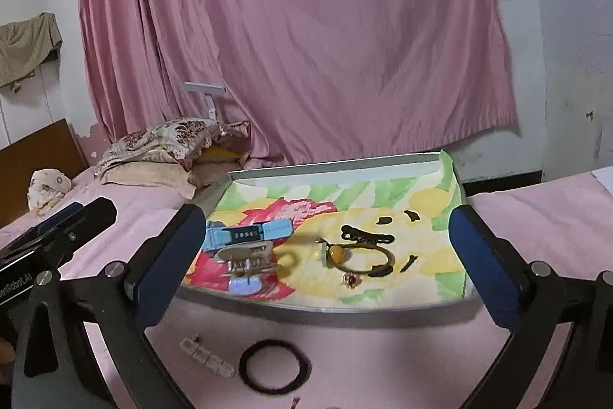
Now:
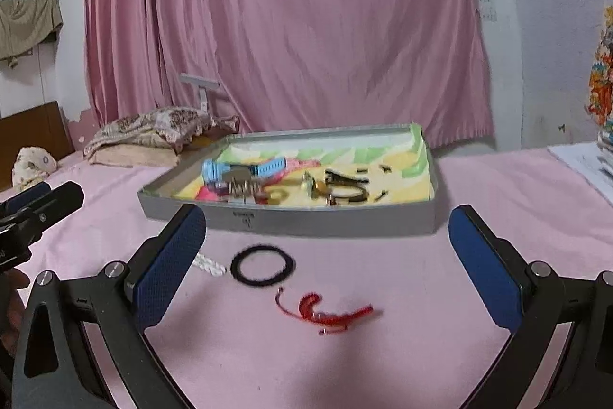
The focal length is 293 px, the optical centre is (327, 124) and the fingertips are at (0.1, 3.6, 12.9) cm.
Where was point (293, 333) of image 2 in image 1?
out of view
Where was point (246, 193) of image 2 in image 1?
[249, 272]
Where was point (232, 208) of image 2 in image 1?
[233, 299]
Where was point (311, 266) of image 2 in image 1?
[329, 372]
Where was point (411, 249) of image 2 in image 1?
[441, 348]
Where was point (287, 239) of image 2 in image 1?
[302, 330]
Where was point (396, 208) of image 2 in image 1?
[426, 310]
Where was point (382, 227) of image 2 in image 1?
[409, 324]
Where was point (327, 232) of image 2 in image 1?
[347, 328]
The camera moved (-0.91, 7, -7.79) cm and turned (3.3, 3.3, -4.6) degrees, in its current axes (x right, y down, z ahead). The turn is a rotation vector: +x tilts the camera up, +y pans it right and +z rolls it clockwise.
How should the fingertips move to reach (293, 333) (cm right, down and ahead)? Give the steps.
In image 1: out of view, so can't triangulate
Depth ≈ 15.6 cm
Right of the camera ≈ -2.3 cm
Down from the camera ≈ 13.8 cm
From the fingertips = (right, down, depth) - fingertips = (-2.3, 13.8, 15.6) - (0.1, 3.6, 12.9) = (-2.4, 10.2, 2.7) cm
If I closed now, would that point be between the fingertips? no
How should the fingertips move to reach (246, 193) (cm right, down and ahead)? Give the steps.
In image 1: (249, 272)
Lens distortion: too large to triangulate
Depth ≈ 30.5 cm
Right of the camera ≈ -8.8 cm
Down from the camera ≈ 7.5 cm
From the fingertips = (right, down, depth) - fingertips = (-8.8, 7.5, 30.5) - (0.1, 3.6, 12.9) = (-8.9, 3.9, 17.6) cm
If I closed now, would that point be between the fingertips? no
